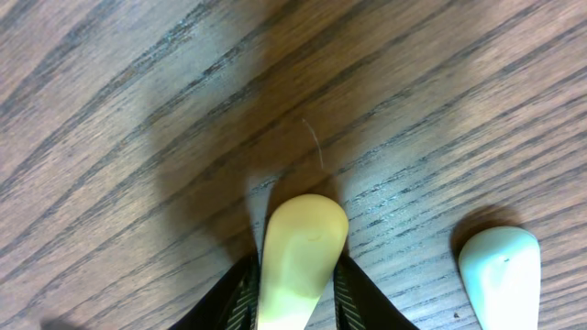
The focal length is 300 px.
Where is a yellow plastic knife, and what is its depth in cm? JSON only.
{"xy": [298, 252], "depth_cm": 8.2}
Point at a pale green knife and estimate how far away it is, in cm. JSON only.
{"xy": [500, 269], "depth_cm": 8.5}
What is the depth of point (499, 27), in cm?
6.4
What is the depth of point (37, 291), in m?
0.100
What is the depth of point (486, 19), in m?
0.063
